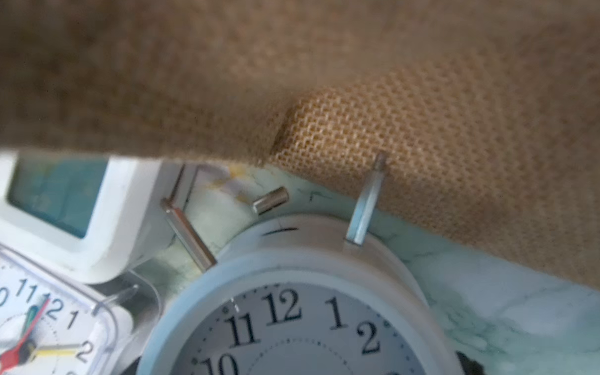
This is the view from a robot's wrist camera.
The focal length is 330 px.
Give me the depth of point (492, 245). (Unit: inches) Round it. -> That's 5 inches.
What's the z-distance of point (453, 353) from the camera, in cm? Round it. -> It's about 7 centimeters away.
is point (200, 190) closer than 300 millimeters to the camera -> Yes
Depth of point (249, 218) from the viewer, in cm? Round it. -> Point (249, 218) sits about 12 centimeters away.
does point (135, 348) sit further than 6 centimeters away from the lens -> Yes
